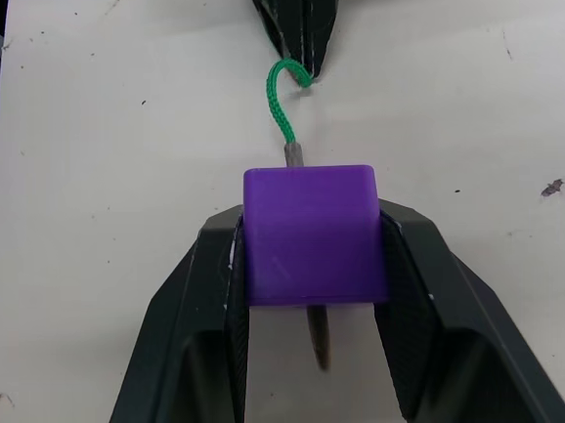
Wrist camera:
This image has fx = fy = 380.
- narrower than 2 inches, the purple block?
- yep
